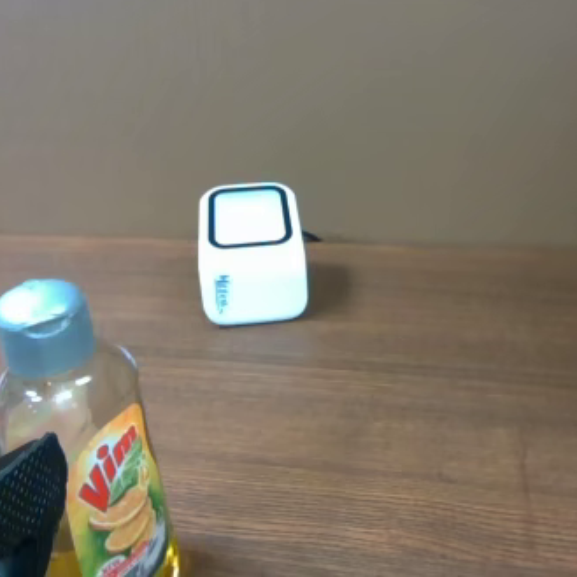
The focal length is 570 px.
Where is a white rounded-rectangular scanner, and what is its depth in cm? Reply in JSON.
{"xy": [249, 232], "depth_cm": 49.9}
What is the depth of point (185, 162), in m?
0.629
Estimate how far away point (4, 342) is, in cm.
19.5
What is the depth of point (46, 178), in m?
0.658
